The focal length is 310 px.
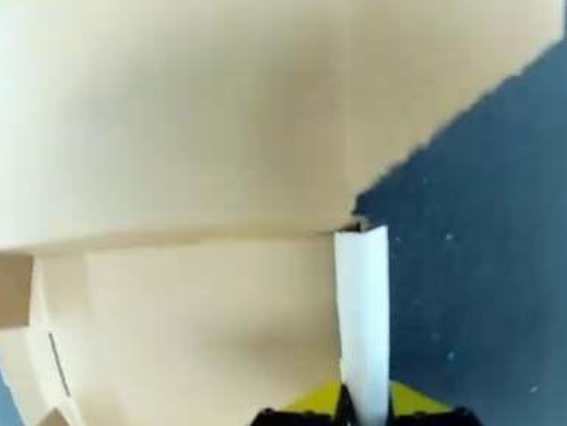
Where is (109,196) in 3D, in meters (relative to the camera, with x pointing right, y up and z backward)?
(-0.085, 0.011, -0.131)

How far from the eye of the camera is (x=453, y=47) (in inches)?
3.97

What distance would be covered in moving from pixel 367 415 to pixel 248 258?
0.069 metres

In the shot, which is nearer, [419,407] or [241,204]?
[419,407]

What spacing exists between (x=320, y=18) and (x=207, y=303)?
127 millimetres

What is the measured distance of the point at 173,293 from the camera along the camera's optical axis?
12.2 cm

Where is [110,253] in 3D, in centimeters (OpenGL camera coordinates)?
(-8.5, -1.5, -13.0)

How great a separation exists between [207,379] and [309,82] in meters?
0.129

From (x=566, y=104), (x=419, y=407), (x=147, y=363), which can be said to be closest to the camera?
(x=419, y=407)

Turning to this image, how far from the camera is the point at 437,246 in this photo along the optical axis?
0.099 metres

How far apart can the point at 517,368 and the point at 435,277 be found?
0.192 feet

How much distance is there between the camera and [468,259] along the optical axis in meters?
0.096

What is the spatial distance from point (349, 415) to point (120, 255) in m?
0.117

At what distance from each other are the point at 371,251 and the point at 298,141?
59mm

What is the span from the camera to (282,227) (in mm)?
112

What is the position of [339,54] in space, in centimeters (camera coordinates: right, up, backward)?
(1.8, 6.4, -11.1)

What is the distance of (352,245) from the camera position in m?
0.077

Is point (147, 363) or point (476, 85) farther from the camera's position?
point (147, 363)

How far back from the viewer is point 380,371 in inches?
2.66

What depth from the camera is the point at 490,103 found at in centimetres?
9.7

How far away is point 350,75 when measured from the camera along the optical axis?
109 mm

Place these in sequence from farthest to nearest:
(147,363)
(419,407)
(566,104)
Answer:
(147,363) > (566,104) > (419,407)
